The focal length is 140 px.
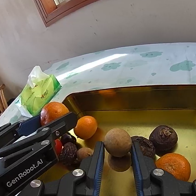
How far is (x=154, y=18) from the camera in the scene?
460mm

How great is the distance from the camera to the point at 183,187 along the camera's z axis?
5.6cm

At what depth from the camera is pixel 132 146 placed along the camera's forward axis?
0.345 feet

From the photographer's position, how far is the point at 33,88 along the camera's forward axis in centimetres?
37.0

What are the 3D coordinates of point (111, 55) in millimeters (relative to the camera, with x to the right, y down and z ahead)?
(45, -152, 482)

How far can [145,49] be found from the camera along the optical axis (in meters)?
0.421

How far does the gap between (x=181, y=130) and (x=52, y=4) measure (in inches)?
36.91

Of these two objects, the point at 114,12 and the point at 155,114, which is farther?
the point at 114,12

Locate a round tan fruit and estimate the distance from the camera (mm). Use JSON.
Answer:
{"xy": [117, 142], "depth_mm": 106}

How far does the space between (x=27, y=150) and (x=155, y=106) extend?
18.7 cm

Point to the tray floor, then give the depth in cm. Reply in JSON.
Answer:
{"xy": [186, 127], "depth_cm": 16.5}

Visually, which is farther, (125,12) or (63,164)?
(125,12)

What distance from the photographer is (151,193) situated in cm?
5.7

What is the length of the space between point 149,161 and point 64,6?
0.783 meters

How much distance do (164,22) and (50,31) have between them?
2.221 ft

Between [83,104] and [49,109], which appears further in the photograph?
[83,104]

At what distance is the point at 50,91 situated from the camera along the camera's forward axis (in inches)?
15.41

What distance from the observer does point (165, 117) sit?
0.633ft

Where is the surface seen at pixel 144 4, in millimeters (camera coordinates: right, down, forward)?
(165, -374, 441)
